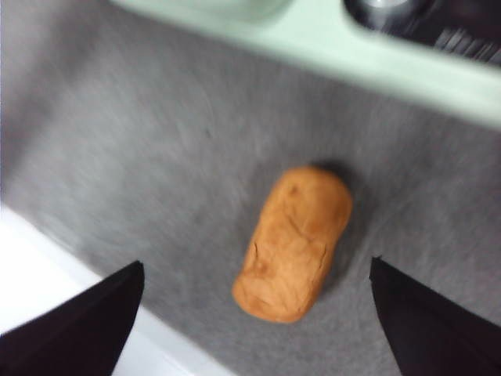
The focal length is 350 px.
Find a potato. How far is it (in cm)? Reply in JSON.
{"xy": [293, 244], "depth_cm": 18.5}
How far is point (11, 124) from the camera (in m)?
0.346
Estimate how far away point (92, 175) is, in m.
0.303
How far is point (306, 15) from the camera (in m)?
0.191
